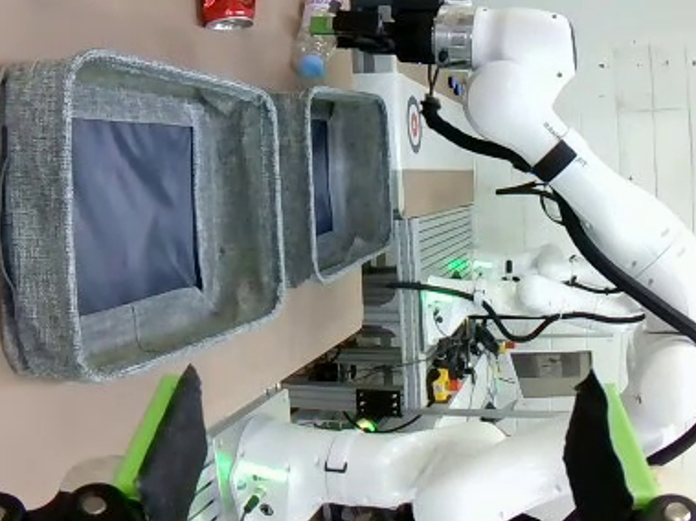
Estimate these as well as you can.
Is it the case that point (79, 6) is closer to the camera than point (335, 28)?
Yes
Estimate how far from the lens point (373, 395) is. I need it in centimetres.
210.4
How far is point (65, 290) to point (373, 395), in centimetres?
177.9
Which one is more in the foreground, point (65, 290) or point (305, 373)?
point (65, 290)
Say the depth of point (48, 107). I need it in centimetres.
38.3
Give me the range from the camera to point (441, 292). I need it in centimetres.
199.9
